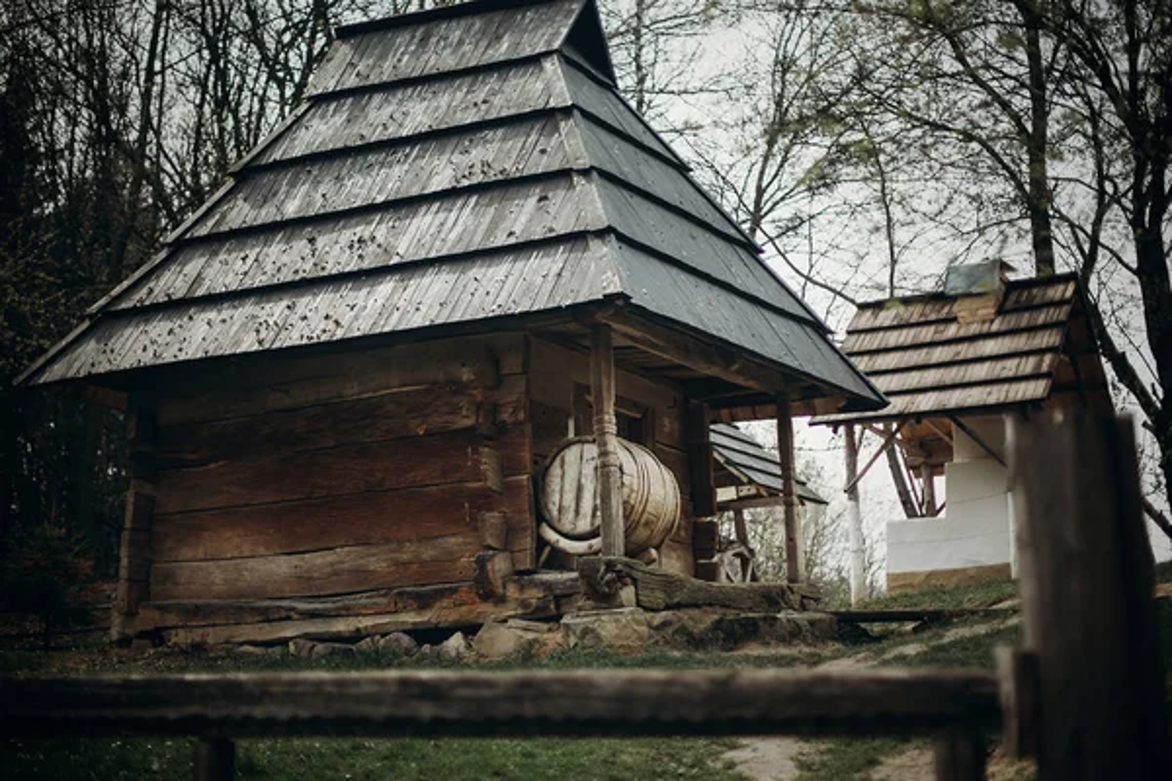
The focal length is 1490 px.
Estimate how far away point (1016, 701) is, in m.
3.895
